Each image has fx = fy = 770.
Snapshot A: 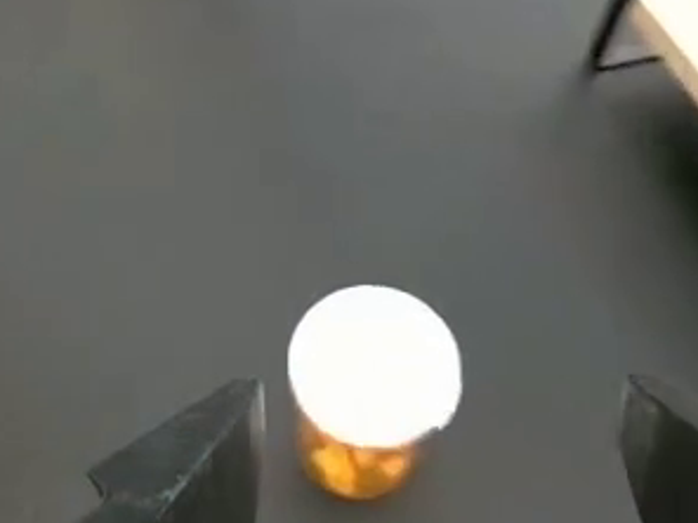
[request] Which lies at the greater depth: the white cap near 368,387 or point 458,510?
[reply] point 458,510
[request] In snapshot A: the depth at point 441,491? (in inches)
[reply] 10.0 inches
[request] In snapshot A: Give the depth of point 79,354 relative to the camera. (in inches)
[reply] 10.7 inches
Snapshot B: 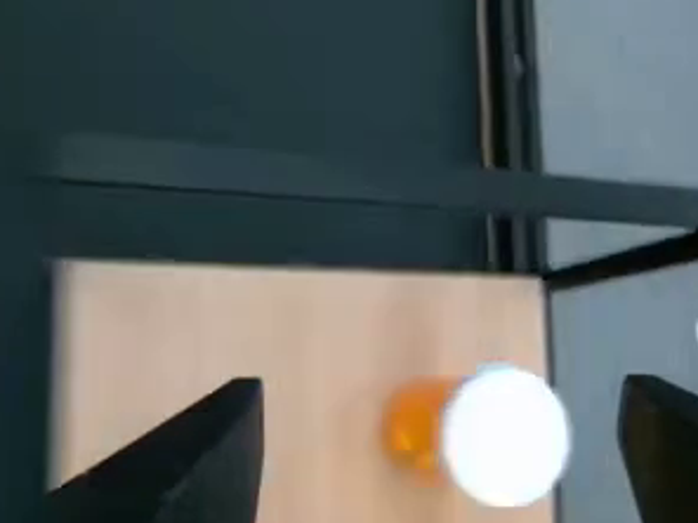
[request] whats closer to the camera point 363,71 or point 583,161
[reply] point 363,71
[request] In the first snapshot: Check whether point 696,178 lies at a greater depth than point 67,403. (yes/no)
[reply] yes
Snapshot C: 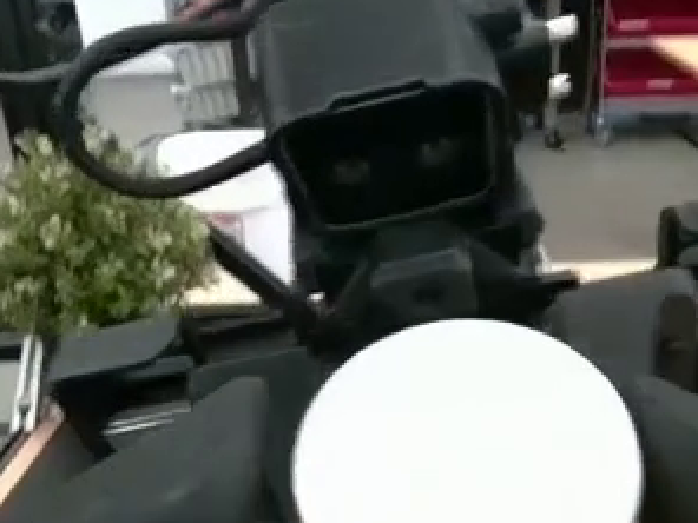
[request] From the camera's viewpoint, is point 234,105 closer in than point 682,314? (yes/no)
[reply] no
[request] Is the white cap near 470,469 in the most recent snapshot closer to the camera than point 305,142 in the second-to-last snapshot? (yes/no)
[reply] yes
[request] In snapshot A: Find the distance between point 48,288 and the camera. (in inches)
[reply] 11.3 inches
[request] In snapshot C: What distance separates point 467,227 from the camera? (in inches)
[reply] 7.1 inches
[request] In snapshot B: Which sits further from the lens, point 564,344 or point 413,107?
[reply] point 564,344
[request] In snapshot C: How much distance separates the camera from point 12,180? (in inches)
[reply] 21.0 inches
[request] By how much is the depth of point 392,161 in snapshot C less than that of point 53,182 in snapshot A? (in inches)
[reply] 5.8 inches
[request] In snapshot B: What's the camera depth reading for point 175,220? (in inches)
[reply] 13.1 inches
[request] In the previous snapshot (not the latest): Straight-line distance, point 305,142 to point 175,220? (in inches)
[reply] 2.8 inches
